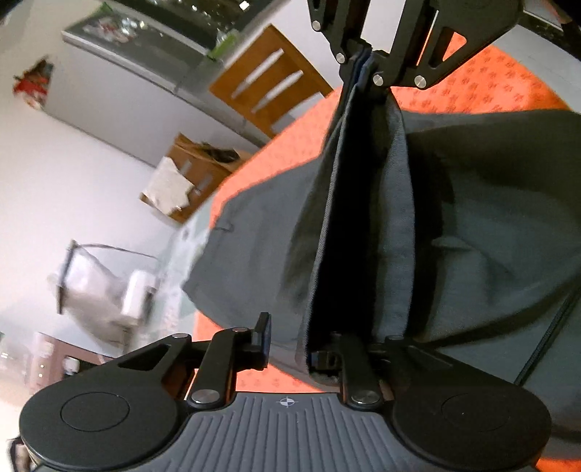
- Depth estimate for the orange patterned cloth near (483, 87), please. Reply in plain English.
- The image puts the orange patterned cloth near (483, 87) at a depth of 17.6 cm.
- Less than 23 cm from the camera: is that where the spot at (236, 186) is? Return a boolean.
- false
- What is the true 3D distance from the spot at (217, 32) to the orange patterned cloth near (483, 87)? Reply in plain English.
- Measured point to point, the spot at (217, 32) and the orange patterned cloth near (483, 87) are 171.4 cm apart.
- Need depth of the spot at (374, 66) from the camera. Reply in plain English.
- The spot at (374, 66) appears at a camera distance of 11.2 cm.
- Judging by depth only, is the spot at (244, 424) nearer to the viewer than the spot at (374, 31)? Return a boolean.
- true
- How far does the spot at (164, 443) lie from the point of view of this shot? Reply in plain English.
- The distance between the lens and the spot at (164, 443) is 4.0 cm.
- Is the spot at (215, 40) less than 300 cm away from where the picture was taken? Return a boolean.
- true
